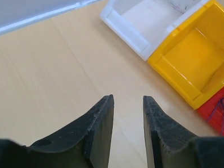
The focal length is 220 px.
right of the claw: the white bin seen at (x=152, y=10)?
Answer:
yes
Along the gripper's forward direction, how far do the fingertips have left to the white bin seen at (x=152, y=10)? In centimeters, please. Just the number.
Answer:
31.9
